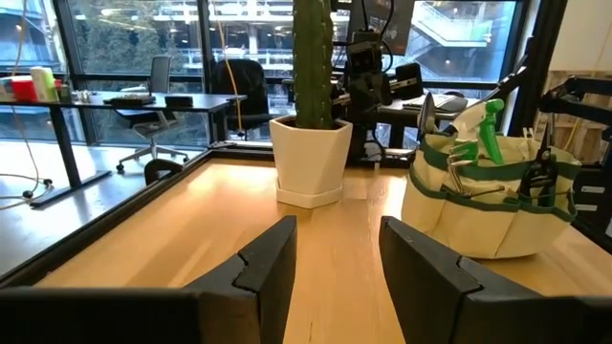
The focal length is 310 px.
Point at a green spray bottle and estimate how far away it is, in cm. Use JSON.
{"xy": [474, 122], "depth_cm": 38.3}
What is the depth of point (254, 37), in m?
3.362
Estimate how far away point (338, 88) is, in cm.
56.8
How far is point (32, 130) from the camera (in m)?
3.472
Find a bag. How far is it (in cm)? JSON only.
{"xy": [490, 225], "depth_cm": 36.2}
